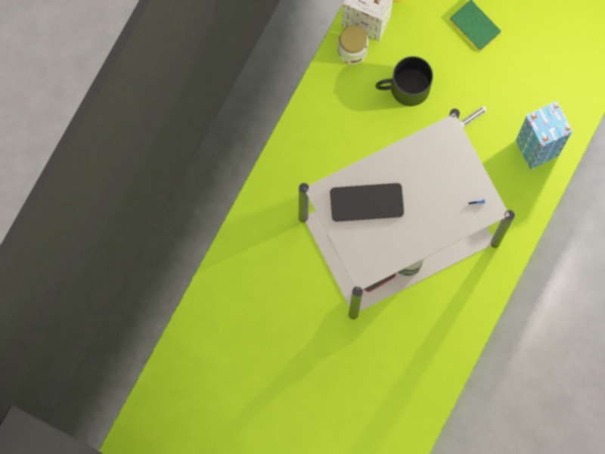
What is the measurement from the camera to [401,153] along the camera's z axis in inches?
161.10

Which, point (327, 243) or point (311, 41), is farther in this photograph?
point (311, 41)

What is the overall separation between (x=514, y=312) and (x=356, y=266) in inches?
47.30

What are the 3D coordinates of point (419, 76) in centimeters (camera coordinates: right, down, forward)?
(25.3, -32.6, 442.7)

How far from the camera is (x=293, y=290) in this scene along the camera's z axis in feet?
14.233

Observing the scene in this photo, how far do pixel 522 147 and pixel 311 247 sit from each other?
1.635 feet

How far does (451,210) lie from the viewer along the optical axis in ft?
13.351

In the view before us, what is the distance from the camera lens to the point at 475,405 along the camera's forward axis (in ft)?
16.779

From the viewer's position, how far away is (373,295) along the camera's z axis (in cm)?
433.1

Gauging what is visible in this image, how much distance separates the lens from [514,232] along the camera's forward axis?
4.364 m

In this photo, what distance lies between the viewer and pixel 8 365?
4287 mm

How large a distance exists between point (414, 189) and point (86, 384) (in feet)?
4.512

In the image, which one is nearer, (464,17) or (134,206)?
(464,17)

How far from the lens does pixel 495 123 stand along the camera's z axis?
14.471ft

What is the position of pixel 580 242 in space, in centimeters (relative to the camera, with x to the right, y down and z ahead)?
(70.6, 3.9, 519.6)

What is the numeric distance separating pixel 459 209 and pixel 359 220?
0.200 metres

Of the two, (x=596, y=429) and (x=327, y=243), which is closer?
(x=327, y=243)

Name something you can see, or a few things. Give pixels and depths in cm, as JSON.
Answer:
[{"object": "screwdriver", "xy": [473, 116], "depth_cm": 439.9}, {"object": "sponge", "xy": [475, 26], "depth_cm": 442.7}]
